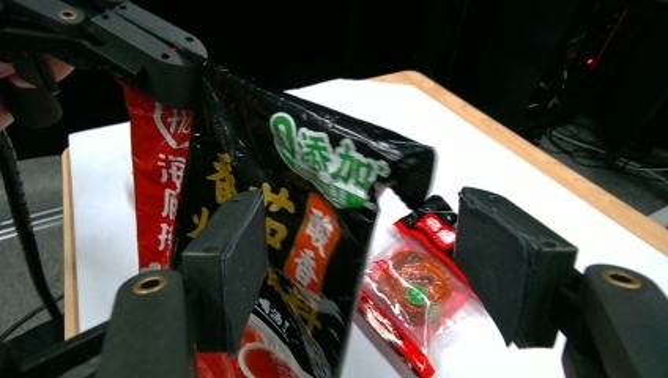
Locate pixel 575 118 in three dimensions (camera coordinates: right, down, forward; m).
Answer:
(1.299, -0.377, 1.822)

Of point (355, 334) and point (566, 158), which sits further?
point (566, 158)

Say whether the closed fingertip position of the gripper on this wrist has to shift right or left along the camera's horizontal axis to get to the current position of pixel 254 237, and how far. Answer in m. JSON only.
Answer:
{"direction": "left", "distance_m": 0.028}

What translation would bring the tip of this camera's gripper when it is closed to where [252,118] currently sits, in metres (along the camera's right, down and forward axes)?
(-0.037, -0.031, 0.009)

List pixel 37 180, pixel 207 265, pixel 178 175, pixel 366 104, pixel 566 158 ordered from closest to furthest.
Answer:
pixel 207 265
pixel 178 175
pixel 366 104
pixel 37 180
pixel 566 158

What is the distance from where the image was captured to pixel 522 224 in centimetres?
7.6

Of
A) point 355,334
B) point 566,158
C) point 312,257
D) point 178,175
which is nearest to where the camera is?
point 312,257

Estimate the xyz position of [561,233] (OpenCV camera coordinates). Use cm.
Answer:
(24.1, 4.7, 35.9)

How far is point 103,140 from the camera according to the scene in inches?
16.47

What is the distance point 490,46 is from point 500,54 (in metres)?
0.05

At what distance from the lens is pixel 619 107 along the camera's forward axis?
4.900 ft

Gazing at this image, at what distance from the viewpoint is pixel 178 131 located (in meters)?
0.15

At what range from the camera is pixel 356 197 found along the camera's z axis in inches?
4.06

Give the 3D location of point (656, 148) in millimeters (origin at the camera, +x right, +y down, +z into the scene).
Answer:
(1527, -191, 1611)

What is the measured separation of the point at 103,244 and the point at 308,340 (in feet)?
0.89

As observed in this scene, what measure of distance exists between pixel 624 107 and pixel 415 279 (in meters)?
1.71

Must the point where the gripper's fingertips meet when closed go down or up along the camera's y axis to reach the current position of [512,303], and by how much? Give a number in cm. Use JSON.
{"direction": "down", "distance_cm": 1.8}

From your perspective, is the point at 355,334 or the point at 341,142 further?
the point at 355,334

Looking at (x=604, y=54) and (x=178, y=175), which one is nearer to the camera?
(x=178, y=175)

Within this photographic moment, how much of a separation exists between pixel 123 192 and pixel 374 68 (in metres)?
1.34

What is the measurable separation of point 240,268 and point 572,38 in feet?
6.40

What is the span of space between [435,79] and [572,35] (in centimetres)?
63.1

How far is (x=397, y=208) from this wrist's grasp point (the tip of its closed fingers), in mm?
266

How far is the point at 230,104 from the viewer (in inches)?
4.96

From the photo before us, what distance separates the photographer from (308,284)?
4.80 inches

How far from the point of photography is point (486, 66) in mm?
1451

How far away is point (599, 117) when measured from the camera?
5.458 feet
